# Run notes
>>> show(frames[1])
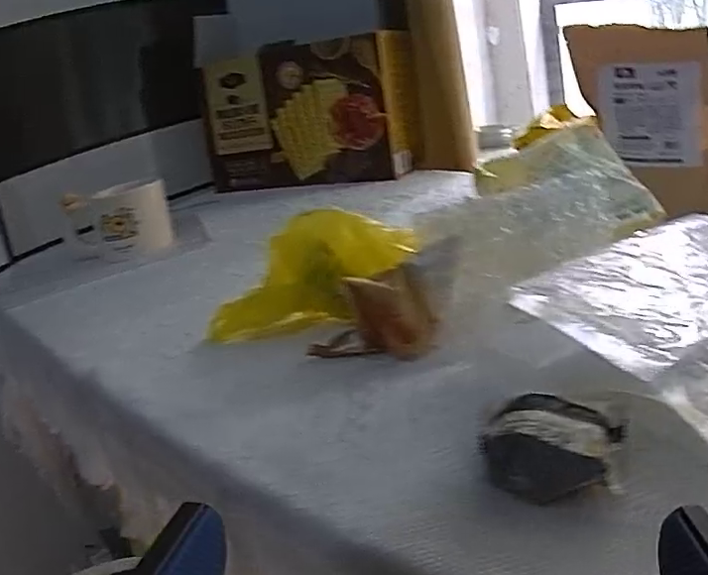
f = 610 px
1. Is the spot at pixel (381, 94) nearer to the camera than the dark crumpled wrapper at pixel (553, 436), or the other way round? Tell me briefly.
The dark crumpled wrapper at pixel (553, 436) is the nearer one.
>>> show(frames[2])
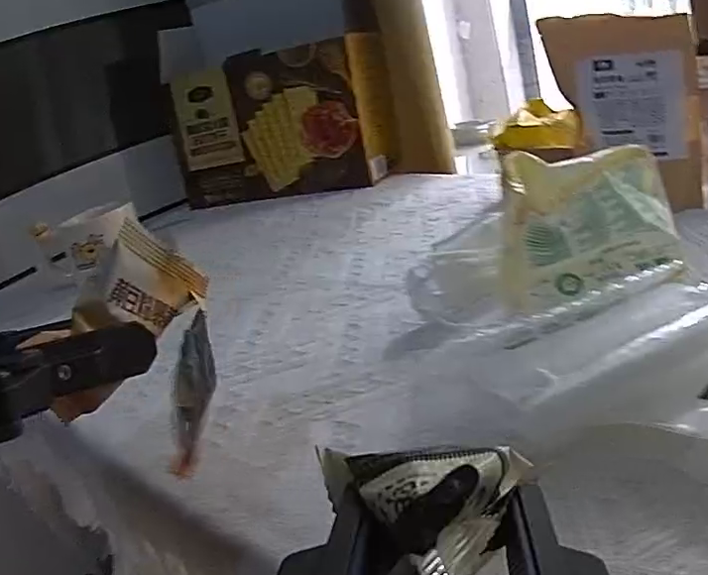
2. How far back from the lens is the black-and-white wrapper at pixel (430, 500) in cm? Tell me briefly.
The black-and-white wrapper at pixel (430, 500) sits about 10.9 centimeters away.
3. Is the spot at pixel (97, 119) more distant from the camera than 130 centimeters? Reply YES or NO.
NO
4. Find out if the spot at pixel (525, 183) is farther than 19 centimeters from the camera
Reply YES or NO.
YES
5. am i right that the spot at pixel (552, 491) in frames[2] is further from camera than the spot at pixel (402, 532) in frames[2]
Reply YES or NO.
YES
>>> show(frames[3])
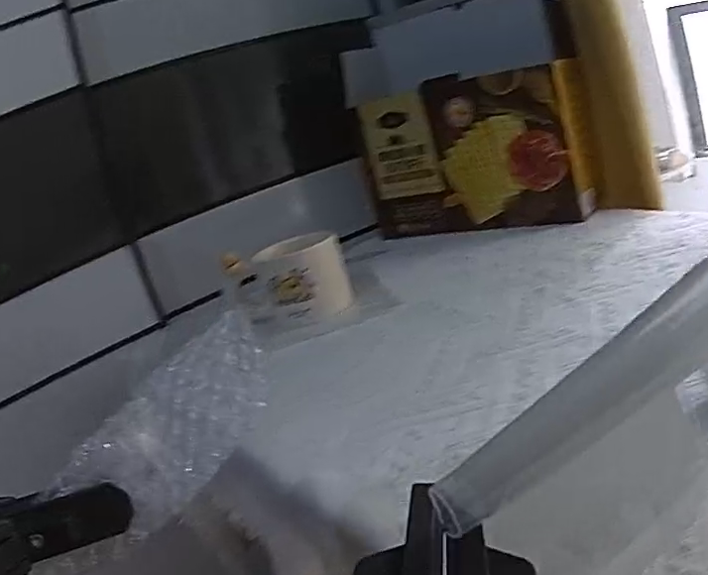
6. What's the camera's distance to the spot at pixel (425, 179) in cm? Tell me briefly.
Roughly 86.7 centimeters.
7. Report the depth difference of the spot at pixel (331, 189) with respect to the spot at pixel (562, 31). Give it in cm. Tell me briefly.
30.5 centimeters, approximately.
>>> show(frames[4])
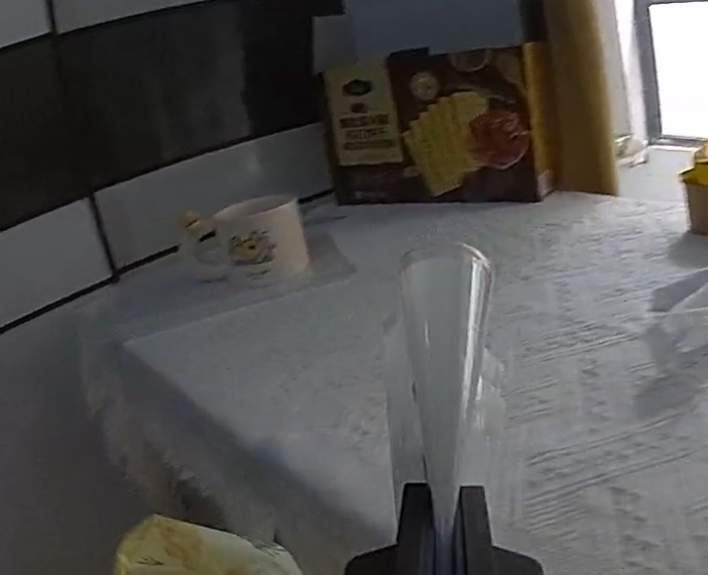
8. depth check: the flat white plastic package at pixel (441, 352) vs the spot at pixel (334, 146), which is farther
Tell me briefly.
The more distant is the spot at pixel (334, 146).
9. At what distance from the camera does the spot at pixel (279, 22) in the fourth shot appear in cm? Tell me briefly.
Around 96.4 centimeters.
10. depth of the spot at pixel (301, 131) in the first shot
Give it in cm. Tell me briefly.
Roughly 88.6 centimeters.
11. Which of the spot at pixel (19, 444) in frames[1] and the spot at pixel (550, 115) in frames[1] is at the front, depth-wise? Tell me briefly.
The spot at pixel (550, 115) in frames[1] is closer.
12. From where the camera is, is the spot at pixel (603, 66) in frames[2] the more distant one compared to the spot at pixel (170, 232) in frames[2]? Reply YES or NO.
NO
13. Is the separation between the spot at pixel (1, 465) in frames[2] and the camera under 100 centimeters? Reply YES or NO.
YES
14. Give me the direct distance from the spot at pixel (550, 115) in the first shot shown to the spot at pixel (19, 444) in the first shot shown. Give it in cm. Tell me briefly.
My estimate is 86.9 centimeters.
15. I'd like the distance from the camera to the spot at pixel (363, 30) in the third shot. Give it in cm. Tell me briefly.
Close to 103.8 centimeters.
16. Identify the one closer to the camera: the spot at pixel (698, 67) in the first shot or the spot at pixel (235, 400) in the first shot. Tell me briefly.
That's the spot at pixel (235, 400) in the first shot.
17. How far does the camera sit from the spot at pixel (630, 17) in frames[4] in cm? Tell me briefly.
That's 217.0 centimeters.
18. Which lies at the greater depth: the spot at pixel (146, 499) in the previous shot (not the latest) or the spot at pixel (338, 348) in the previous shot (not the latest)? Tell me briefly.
The spot at pixel (338, 348) in the previous shot (not the latest).
